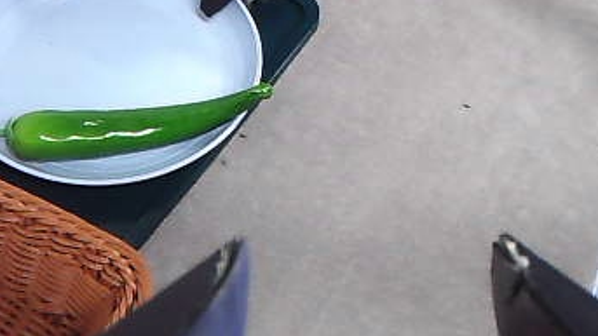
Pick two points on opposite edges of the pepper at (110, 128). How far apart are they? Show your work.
Real size: about 14.8 cm
Edge pixels: (8, 141), (246, 111)
Size in pixels = sqrt((246 - 8)^2 + (141 - 111)^2) = 240 px
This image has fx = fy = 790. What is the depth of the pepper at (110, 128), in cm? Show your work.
Distance = focal length * real size / size in pixels = 790 * 14.8 / 240 = 48.7 cm
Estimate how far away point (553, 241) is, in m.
0.530
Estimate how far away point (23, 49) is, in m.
0.554
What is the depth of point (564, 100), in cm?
60.2
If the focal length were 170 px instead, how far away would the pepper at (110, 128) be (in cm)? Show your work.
Distance = focal length * real size / size in pixels = 170 * 14.8 / 240 = 10.5 cm
